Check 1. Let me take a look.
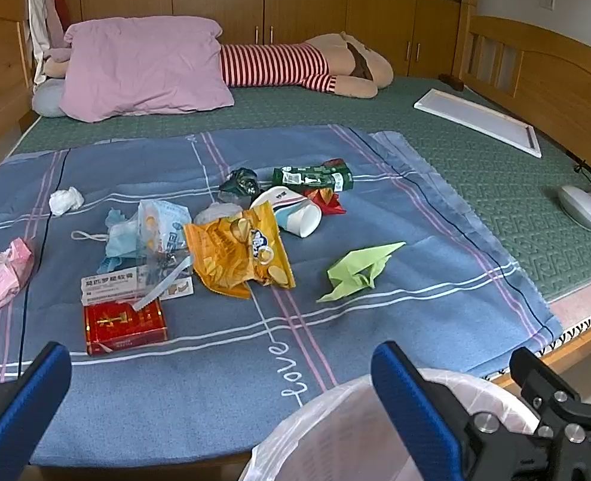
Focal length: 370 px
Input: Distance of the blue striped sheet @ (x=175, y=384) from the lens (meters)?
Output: ~0.329 m.
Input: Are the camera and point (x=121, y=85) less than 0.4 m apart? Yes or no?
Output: No.
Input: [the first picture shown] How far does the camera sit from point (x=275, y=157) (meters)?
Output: ~0.732 m.
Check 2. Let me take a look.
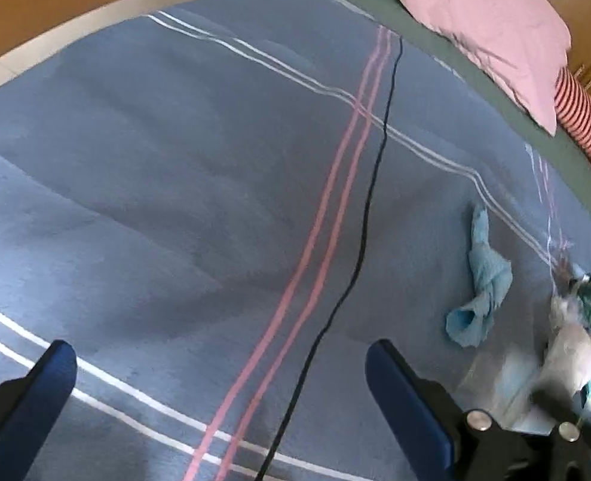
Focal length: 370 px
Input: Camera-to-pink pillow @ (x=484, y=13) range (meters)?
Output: ~0.590 m.
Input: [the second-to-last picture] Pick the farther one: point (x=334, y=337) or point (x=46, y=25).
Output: Point (x=46, y=25).
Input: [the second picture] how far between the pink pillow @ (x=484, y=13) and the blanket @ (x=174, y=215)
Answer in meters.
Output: ~0.772 m.
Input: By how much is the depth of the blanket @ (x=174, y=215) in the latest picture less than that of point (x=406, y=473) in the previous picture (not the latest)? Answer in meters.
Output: 0.130 m.
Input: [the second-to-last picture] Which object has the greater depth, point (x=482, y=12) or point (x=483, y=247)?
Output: Point (x=482, y=12).
